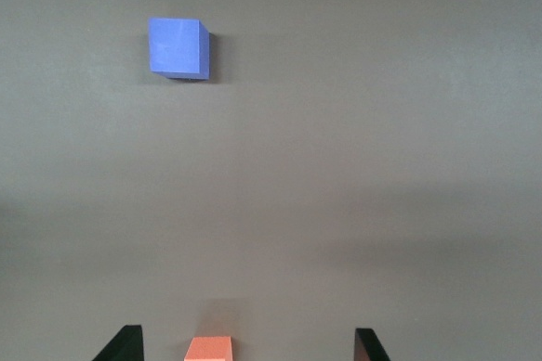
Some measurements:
Best lateral move for the gripper to line up with the orange block at (208, 359): left.
On the horizontal axis of the image, the sky-blue block at (178, 40) is positioned relative to the gripper on the left.
The sky-blue block at (178, 40) is the target; the vertical direction the orange block at (208, 359) needs to travel in the image is up.
